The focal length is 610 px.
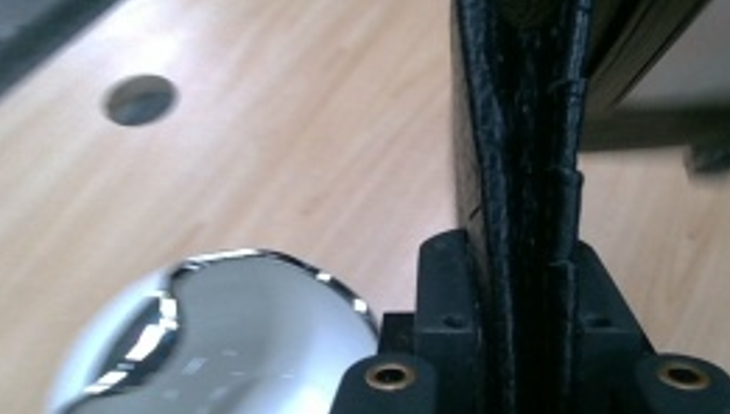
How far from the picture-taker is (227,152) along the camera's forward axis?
41.5 centimetres

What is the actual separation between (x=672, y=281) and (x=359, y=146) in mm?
217

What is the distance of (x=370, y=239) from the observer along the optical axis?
1.221 feet

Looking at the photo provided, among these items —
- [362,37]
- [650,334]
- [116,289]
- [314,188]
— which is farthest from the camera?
[362,37]

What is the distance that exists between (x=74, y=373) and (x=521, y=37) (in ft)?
0.66

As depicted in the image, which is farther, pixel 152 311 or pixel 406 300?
pixel 406 300

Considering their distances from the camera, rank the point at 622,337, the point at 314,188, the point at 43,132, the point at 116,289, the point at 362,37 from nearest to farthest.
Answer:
the point at 622,337 → the point at 116,289 → the point at 314,188 → the point at 43,132 → the point at 362,37

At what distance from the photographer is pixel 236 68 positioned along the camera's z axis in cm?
45.7

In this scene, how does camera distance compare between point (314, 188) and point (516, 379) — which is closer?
point (516, 379)

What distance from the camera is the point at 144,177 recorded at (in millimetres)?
406

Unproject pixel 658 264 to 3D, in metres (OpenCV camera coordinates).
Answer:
(0.178, 0.034, 0.348)

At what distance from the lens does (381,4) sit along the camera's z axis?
49.0 centimetres

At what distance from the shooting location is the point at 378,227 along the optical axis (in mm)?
376

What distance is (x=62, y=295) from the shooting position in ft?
1.19

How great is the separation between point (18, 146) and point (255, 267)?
255 millimetres

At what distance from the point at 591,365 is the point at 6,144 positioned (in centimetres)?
44.1

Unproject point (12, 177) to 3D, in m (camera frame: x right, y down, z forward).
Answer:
(-0.220, -0.018, 0.411)

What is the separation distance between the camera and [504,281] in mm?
82

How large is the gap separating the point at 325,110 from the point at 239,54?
8.5 cm

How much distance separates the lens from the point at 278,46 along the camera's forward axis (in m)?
0.47

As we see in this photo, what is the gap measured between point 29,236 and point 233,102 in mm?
152

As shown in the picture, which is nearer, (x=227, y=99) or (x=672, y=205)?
(x=672, y=205)

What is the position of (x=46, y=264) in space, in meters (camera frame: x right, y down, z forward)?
(-0.184, 0.034, 0.374)
